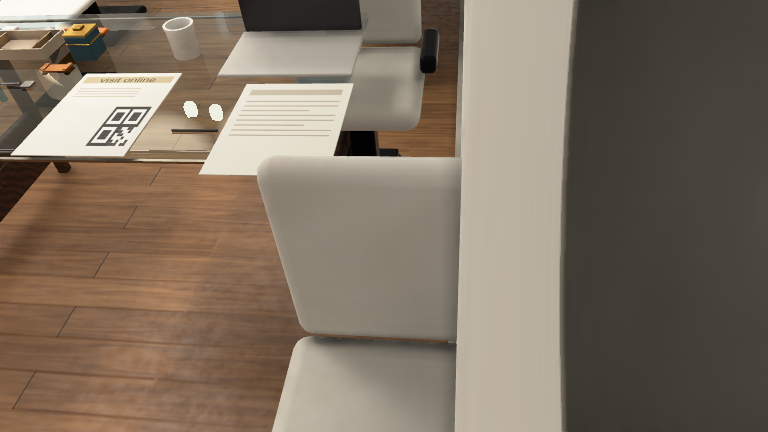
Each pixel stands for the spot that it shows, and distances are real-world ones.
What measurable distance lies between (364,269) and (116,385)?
4.071ft

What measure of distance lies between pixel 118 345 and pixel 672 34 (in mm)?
2125

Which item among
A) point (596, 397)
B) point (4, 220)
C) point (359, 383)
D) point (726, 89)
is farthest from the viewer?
point (4, 220)

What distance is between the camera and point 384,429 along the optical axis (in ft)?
3.821

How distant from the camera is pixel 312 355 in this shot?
130.4cm

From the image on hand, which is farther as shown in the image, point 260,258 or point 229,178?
point 229,178

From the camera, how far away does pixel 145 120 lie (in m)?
1.663

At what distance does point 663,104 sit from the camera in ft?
0.960

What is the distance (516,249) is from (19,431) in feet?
7.332

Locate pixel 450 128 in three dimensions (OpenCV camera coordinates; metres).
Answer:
(0.331, -0.435, 2.820)

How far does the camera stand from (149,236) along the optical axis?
2.416 m

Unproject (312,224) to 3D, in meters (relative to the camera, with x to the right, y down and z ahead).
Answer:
(-0.134, 0.016, 1.063)

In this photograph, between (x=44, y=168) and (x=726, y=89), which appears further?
(x=44, y=168)

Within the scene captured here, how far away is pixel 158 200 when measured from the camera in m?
2.583

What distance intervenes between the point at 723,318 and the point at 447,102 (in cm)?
284.8

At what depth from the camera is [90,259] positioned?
2342 mm

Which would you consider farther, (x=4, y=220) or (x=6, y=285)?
(x=4, y=220)

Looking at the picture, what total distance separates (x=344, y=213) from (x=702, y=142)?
0.817 meters

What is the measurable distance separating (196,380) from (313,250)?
40.94 inches

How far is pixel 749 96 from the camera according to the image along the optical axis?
0.674ft

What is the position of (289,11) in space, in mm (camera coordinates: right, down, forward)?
(-323, -700, 1941)

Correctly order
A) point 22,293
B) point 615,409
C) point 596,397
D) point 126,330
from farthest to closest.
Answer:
point 22,293
point 126,330
point 596,397
point 615,409

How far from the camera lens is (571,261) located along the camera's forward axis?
518 mm
